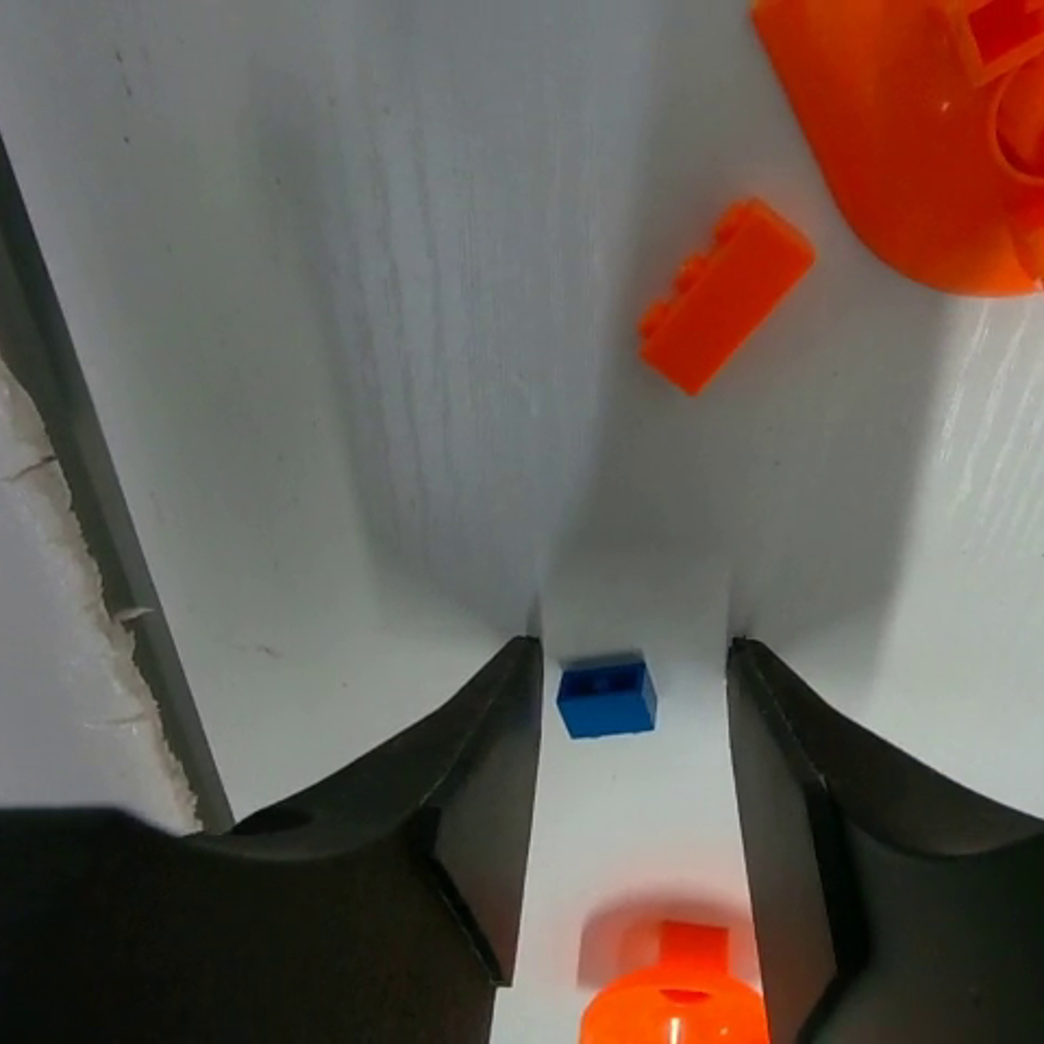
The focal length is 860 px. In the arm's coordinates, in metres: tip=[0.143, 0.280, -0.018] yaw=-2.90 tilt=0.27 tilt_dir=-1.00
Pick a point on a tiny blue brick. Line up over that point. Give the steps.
Tiny blue brick: pixel (605, 697)
Spot straight below the gripper: (633, 652)
Offset right in the image ≈ -0.005 m
Offset up in the image ≈ -0.006 m
Image right, in the arm's axes = (cos(yaw), sin(yaw)) = (cos(-2.90), sin(-2.90)) = (-0.971, -0.239)
Image up, in the arm's axes = (-sin(yaw), cos(yaw)) = (0.239, -0.971)
Move = offset right × image right + offset up × image up = -0.005 × (-0.971, -0.239) + (-0.006) × (0.239, -0.971) = (0.003, 0.007) m
Target = tip + move = (0.143, 0.280) + (0.003, 0.007) = (0.146, 0.287) m
Distance to move = √(0.003² + 0.007²) = 0.008 m
Lined up before moving (within 0.02 m)? 0.008 < 0.02, so yes
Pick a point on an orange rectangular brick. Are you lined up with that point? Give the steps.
Orange rectangular brick: pixel (731, 283)
Spot straight below the gripper: (633, 652)
Offset right in the image ≈ 0.013 m
Offset up in the image ≈ 0.067 m
Image right, in the arm's axes = (cos(yaw), sin(yaw)) = (cos(-2.90), sin(-2.90)) = (-0.971, -0.239)
Image up, in the arm's axes = (-sin(yaw), cos(yaw)) = (0.239, -0.971)
Move = offset right × image right + offset up × image up = 0.013 × (-0.971, -0.239) + 0.067 × (0.239, -0.971) = (0.003, -0.068) m
Target = tip + move = (0.143, 0.280) + (0.003, -0.068) = (0.146, 0.212) m
Distance to move = √(0.003² + (-0.068)²) = 0.068 m
Lined up (within 0.02 m)? 0.068 ≥ 0.02, so no
